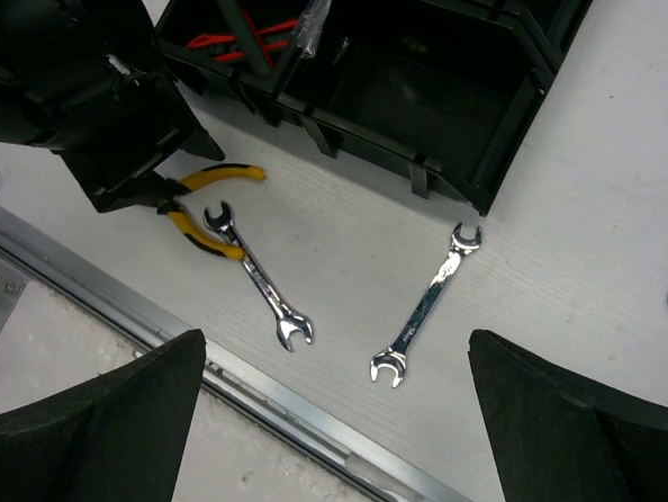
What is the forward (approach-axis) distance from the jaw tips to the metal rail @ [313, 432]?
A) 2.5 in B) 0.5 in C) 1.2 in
A

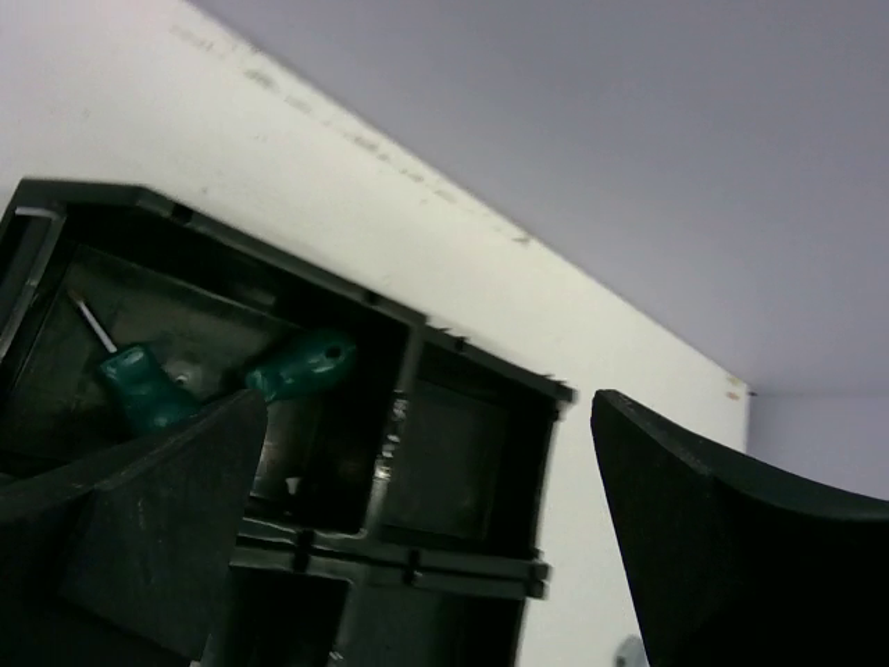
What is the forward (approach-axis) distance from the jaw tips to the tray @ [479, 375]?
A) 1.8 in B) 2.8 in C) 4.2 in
C

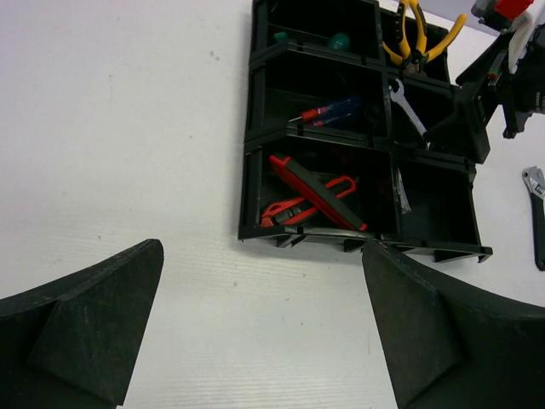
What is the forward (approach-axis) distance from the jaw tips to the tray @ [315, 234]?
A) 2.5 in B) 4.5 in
B

